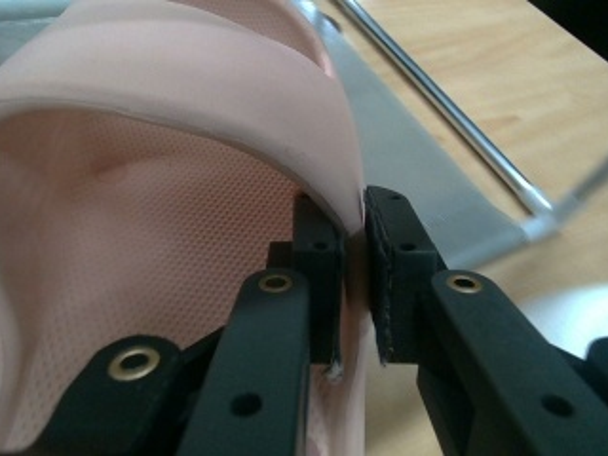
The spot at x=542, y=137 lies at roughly 10.6 in from the camera.
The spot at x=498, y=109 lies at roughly 11.0 in from the camera.
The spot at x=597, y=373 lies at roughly 2.2 in from the camera.
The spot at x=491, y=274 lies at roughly 7.8 in from the camera.
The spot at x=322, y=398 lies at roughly 3.7 in from the camera.
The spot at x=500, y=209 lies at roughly 8.7 in from the camera.
